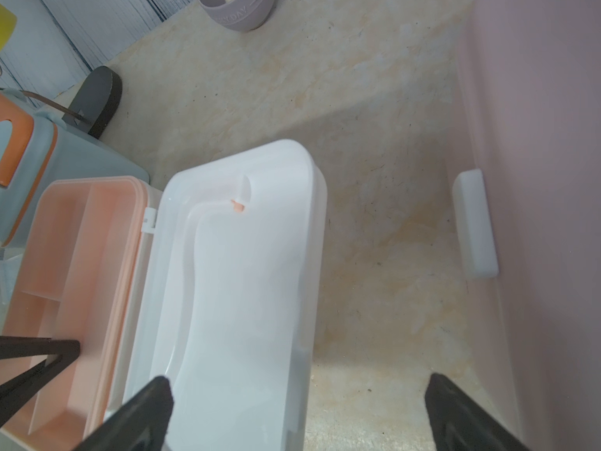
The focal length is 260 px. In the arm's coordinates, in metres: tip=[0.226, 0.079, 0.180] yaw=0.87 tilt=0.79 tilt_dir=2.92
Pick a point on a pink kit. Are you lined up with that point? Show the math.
Pink kit: at (579, 186)
Where the gripper would land if lowered vertically: (377, 325)
Offset right in the image ≈ 0.090 m
Offset up in the image ≈ 0.060 m
Image right, in the arm's axes = (cos(yaw), sin(yaw)) = (cos(0.87), sin(0.87)) = (0.645, 0.764)
Image up, in the arm's axes = (-sin(yaw), cos(yaw)) = (-0.764, 0.645)
Move = offset right × image right + offset up × image up = 0.090 × (0.645, 0.764) + 0.060 × (-0.764, 0.645) = (0.012, 0.107) m
New position = tip + move = (0.226, 0.079) + (0.012, 0.107) = (0.238, 0.186) m
Distance to move = √(0.012² + 0.107²) = 0.108 m
Lined up (within 0.02 m)? 0.108 ≥ 0.02, so no
